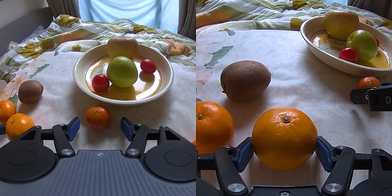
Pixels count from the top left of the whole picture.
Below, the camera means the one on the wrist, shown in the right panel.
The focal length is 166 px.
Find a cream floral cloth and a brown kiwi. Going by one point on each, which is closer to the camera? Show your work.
Cream floral cloth: pixel (307, 85), depth ≈ 22.1 cm
Brown kiwi: pixel (245, 80), depth ≈ 18.3 cm
Depths: 18.3 < 22.1
Closer to the camera: brown kiwi
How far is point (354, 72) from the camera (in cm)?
21.7
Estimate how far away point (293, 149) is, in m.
0.12
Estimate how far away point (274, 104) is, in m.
0.20
